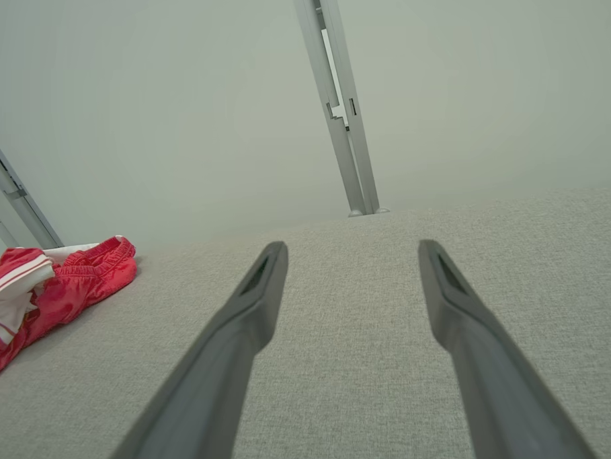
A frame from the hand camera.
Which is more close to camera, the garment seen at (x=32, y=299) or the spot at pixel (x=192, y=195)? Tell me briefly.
It's the garment seen at (x=32, y=299).
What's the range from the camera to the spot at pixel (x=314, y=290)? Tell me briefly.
That's 35.1 centimetres.
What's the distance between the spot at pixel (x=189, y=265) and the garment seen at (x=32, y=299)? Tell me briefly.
Roughly 18.6 centimetres.
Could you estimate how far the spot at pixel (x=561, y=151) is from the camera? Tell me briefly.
It's about 62.8 centimetres away.
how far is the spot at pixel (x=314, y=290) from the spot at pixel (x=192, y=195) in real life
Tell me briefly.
Around 68.7 centimetres, point to point.
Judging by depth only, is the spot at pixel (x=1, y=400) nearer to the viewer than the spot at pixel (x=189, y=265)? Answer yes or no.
Yes
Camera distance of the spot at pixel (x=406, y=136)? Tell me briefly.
It's roughly 70.0 centimetres from the lens.
